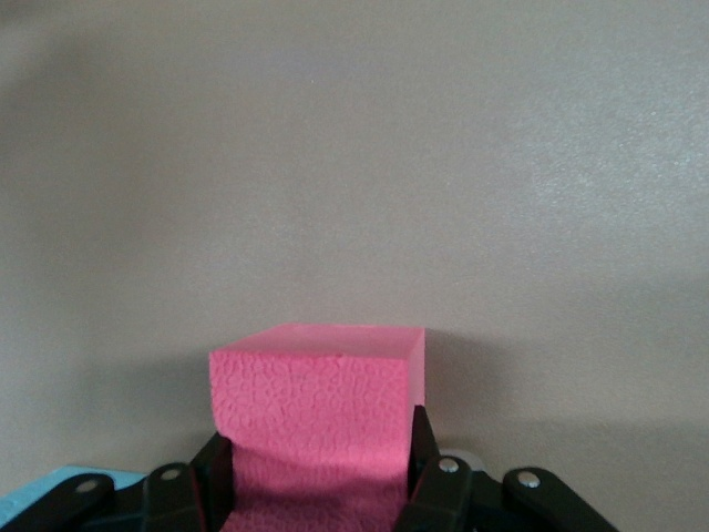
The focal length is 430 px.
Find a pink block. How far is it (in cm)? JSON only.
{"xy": [314, 401], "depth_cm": 11.5}
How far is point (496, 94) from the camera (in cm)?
16.4
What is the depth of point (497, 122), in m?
0.164
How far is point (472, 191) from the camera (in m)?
0.166
